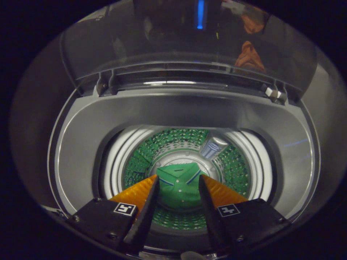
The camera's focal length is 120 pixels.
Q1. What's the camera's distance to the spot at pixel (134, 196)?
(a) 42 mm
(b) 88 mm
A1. b

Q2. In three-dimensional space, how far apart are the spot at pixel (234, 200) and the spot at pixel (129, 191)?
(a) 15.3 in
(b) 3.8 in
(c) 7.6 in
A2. b

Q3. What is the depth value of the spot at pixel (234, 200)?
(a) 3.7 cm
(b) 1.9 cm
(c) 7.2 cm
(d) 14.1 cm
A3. c

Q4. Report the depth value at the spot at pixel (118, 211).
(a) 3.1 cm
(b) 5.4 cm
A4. b

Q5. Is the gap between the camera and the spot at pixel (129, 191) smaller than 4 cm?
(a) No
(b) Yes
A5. a

